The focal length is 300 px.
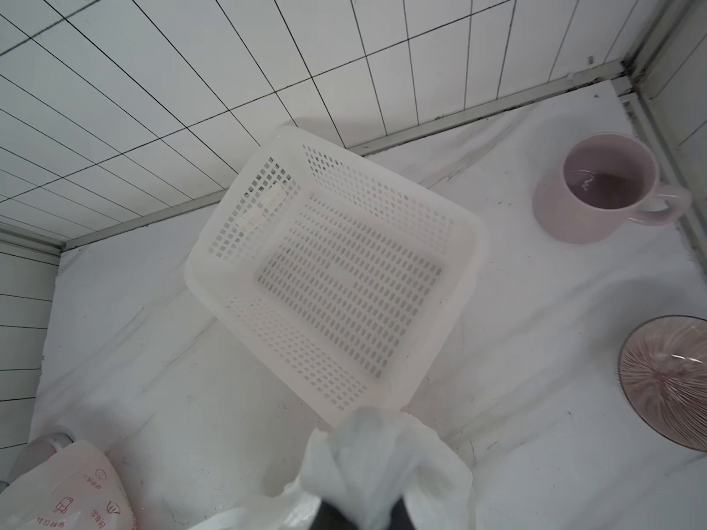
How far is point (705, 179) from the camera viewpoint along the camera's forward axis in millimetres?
357

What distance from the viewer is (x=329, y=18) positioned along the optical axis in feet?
1.13

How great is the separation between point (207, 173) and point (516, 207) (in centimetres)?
53.3

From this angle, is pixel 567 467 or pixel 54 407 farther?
pixel 54 407

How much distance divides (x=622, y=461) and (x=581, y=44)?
0.49 metres

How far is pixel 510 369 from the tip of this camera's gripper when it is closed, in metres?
0.34

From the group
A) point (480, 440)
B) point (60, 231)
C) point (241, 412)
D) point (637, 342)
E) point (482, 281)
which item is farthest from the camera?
point (60, 231)

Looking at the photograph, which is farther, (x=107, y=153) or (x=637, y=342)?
(x=107, y=153)

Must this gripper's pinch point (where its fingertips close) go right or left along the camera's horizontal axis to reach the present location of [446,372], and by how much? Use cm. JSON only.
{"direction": "right", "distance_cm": 12.1}

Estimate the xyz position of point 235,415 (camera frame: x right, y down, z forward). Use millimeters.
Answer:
(-181, 216, 462)

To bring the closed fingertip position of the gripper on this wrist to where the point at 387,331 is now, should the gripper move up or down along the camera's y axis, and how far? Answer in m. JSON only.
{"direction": "down", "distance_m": 0.039}

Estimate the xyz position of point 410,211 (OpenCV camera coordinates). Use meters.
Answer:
(0.077, -0.067, 0.397)

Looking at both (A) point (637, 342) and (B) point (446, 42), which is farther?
(B) point (446, 42)

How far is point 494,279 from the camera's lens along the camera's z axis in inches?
15.91

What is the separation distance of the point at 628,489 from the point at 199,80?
2.223ft

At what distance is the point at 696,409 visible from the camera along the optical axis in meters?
0.29

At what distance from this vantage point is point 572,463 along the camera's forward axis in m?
0.33

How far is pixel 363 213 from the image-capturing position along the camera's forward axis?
1.608 ft

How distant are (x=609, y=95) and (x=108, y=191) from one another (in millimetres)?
867

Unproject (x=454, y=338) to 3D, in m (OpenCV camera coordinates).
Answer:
(0.138, 0.093, 0.399)

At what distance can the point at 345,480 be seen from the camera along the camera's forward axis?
68mm

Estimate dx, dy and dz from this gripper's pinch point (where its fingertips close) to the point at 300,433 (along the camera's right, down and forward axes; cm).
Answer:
(-7.9, 17.4, 33.2)

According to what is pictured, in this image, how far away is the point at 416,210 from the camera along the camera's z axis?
15.19 inches

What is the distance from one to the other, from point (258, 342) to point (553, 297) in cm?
38.2

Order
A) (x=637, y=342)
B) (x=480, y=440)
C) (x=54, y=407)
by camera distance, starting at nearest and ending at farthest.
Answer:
(x=637, y=342) → (x=480, y=440) → (x=54, y=407)

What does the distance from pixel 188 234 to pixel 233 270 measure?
0.590 ft

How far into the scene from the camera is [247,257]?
1.620ft
